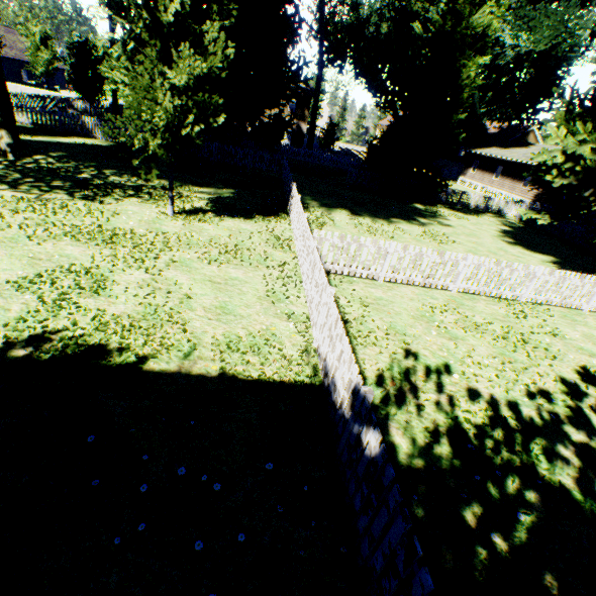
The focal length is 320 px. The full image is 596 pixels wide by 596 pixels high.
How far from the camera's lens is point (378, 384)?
19.4 ft

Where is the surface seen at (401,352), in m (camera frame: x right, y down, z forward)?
(2.22, 1.15, 6.94)

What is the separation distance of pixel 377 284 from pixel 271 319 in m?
4.15

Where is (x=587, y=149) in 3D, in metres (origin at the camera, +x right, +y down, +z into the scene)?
(11.50, -5.92, 12.70)

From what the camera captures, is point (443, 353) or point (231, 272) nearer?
point (443, 353)

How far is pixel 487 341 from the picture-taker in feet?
26.2

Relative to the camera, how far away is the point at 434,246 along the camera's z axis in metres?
14.7

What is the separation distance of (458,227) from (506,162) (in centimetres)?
2565

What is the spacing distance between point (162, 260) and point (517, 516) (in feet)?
28.0

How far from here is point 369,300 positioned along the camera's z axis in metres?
8.74

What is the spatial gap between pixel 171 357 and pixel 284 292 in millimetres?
3462

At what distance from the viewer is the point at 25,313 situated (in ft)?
18.7

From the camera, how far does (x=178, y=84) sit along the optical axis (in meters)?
8.59

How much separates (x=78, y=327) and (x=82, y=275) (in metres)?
2.05

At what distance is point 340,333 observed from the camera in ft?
16.0

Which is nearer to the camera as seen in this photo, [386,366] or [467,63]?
[386,366]

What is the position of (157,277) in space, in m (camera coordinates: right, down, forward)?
(-3.34, -0.50, 7.64)

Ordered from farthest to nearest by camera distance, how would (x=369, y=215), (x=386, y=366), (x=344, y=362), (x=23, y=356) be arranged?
(x=369, y=215) > (x=386, y=366) > (x=23, y=356) > (x=344, y=362)

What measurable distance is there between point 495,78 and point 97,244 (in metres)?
46.4

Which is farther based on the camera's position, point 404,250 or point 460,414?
point 404,250

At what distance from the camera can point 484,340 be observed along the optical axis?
317 inches

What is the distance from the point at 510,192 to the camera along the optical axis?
36.0 meters

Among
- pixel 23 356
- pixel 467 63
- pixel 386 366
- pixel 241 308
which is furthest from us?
pixel 467 63
